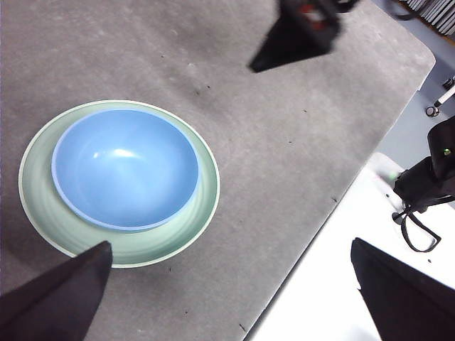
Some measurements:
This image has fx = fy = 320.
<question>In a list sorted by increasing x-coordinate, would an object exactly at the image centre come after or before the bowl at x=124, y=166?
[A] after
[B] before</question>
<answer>A</answer>
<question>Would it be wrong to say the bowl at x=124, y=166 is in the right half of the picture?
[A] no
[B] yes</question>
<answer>B</answer>
